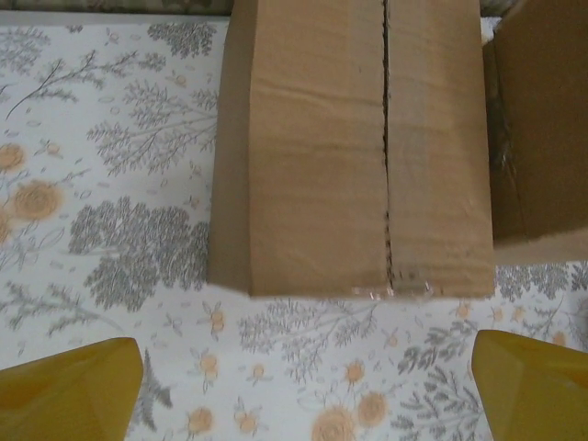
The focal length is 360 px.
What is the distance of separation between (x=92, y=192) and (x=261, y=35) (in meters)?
0.200

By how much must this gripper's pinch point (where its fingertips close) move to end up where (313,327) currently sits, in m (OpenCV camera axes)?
(0.013, 0.062, 0.231)

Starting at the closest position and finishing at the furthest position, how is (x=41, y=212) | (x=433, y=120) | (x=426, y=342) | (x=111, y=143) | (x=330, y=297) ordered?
(x=330, y=297) < (x=433, y=120) < (x=41, y=212) < (x=111, y=143) < (x=426, y=342)

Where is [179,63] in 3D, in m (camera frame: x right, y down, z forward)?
(-0.106, -0.142, 0.321)

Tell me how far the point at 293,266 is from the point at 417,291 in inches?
2.48

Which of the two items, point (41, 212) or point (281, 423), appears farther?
point (281, 423)

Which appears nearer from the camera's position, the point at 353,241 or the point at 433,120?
the point at 353,241

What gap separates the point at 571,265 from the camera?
0.434 meters

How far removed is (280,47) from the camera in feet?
0.547

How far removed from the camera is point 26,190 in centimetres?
27.1

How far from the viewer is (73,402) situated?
70 millimetres

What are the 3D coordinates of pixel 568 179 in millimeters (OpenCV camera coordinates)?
(130, -20, 170)

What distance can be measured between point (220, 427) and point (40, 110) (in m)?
0.292

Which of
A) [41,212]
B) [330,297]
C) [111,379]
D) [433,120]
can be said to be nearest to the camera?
[111,379]

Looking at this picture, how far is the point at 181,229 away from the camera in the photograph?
301 millimetres

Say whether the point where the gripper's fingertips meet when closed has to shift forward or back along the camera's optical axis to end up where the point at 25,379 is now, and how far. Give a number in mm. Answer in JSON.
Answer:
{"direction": "back", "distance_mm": 22}

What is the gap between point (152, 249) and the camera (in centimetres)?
29.2

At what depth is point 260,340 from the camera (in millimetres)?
308

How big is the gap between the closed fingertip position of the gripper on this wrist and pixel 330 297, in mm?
68

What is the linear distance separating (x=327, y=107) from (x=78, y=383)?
5.69 inches

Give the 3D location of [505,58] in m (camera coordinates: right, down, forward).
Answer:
(0.121, -0.095, 0.206)

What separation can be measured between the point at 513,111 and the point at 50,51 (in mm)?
344

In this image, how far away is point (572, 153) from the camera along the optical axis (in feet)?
0.550

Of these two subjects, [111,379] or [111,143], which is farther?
[111,143]

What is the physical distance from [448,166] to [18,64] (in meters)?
0.329

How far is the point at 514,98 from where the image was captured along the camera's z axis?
200mm

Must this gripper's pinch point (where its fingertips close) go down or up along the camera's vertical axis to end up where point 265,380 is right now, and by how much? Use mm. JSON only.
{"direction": "down", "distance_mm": 102}
